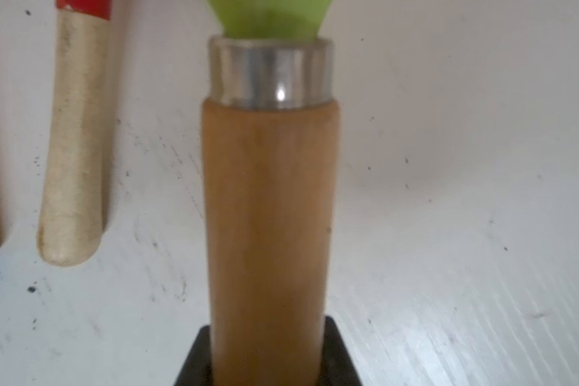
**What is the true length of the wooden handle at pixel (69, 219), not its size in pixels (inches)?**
Around 3.4 in long.

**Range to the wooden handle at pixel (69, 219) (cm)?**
Roughly 12.4 cm from the viewpoint.

